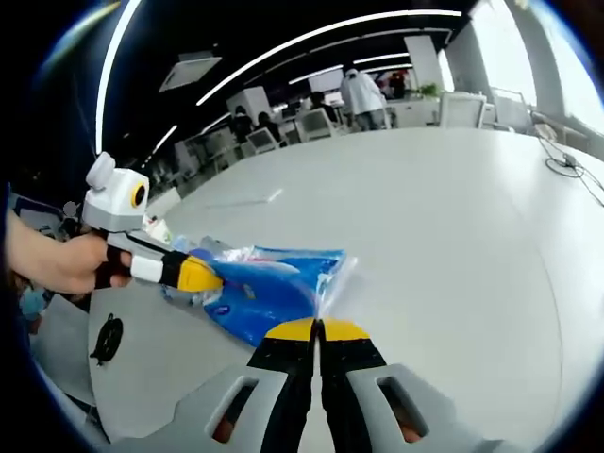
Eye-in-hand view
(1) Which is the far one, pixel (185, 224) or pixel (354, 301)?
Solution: Pixel (185, 224)
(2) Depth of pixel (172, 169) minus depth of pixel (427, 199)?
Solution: 3.904 metres
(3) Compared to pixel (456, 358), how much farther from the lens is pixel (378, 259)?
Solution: 0.105 metres
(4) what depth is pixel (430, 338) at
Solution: 0.112 metres
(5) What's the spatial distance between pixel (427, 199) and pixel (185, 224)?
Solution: 0.594 metres
